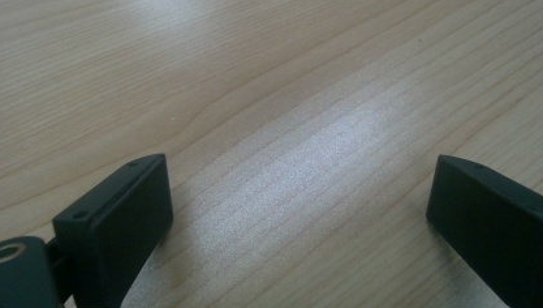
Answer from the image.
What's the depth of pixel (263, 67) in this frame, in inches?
Approximately 5.1 inches.
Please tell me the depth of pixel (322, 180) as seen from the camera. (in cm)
Approximately 10.4 centimetres.
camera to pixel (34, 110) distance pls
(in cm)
Approximately 11.9 centimetres.
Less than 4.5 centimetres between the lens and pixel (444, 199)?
No.
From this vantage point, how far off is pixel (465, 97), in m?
Approximately 0.120 metres.
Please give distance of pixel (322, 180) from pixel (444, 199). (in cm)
Approximately 3.9 centimetres.
